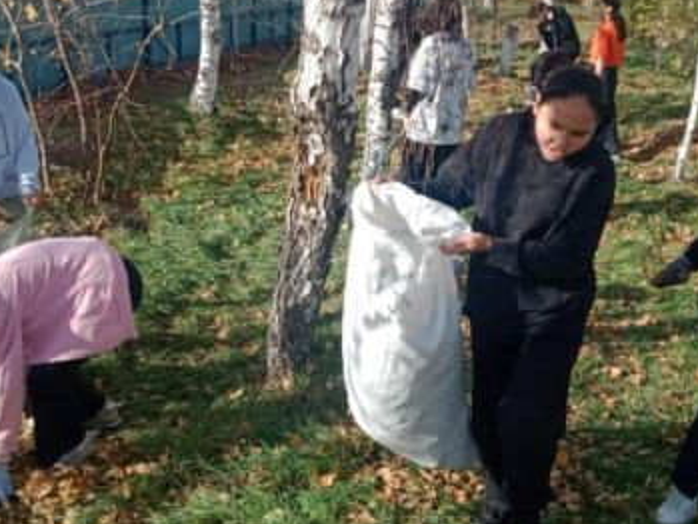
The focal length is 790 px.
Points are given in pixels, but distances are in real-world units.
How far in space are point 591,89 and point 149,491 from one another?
2406 millimetres

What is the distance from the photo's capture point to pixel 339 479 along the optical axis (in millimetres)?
3412

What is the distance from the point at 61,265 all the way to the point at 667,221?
5440 mm

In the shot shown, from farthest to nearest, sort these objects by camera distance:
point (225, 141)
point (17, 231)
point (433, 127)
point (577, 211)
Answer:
point (225, 141) → point (433, 127) → point (17, 231) → point (577, 211)

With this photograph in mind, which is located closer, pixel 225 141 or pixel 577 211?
pixel 577 211

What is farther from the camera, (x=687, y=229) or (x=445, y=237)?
(x=687, y=229)

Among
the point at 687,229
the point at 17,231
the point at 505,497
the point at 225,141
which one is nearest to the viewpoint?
the point at 505,497

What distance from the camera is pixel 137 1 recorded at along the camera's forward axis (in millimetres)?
12054

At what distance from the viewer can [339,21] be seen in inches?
134

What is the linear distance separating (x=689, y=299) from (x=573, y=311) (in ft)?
9.99

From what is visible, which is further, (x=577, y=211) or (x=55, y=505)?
(x=55, y=505)

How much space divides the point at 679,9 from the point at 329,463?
11.9 m

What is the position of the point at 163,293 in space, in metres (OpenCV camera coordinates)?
(-1.20, 0.20, 5.18)

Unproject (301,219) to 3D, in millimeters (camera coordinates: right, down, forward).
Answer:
(-222, -203, 3707)

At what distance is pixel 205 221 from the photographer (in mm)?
6642

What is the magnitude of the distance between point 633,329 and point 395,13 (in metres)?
2.51

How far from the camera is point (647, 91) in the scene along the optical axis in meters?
12.9

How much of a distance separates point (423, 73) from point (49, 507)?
3.18 m

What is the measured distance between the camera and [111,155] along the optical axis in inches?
320

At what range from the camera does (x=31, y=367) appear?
10.5 feet

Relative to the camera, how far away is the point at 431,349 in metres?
2.82

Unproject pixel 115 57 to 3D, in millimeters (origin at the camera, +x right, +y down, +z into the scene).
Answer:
(-3345, -2947, 11458)

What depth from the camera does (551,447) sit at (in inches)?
106
